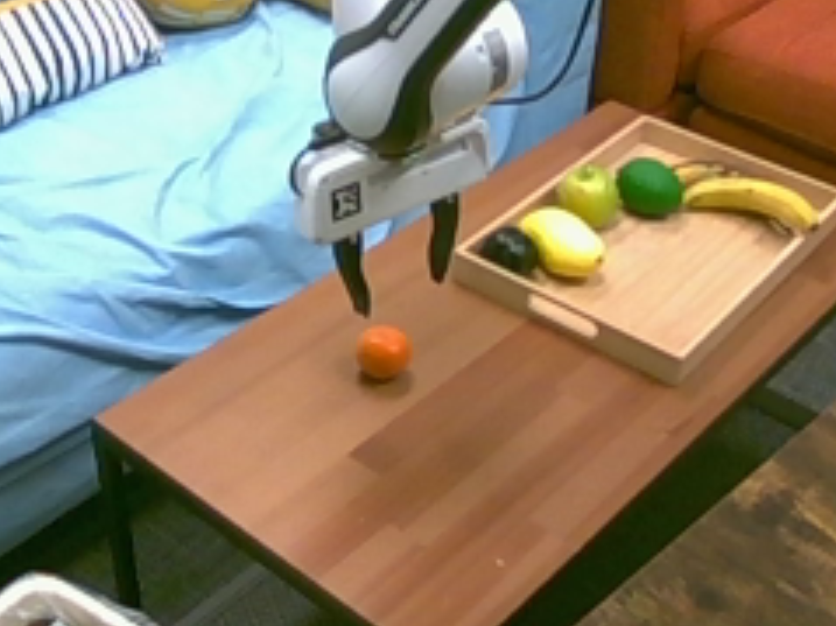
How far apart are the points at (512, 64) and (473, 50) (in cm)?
4.5
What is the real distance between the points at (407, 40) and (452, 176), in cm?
28.7
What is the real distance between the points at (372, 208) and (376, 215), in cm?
0.9
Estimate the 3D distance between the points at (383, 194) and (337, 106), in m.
0.18
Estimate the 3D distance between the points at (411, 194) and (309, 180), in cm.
10.9
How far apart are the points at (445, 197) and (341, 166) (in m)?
0.14
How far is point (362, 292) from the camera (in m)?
1.27
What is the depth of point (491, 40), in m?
1.08
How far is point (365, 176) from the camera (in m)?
1.21
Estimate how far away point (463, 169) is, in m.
1.27
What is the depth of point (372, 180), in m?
1.22
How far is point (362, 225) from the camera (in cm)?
123.1
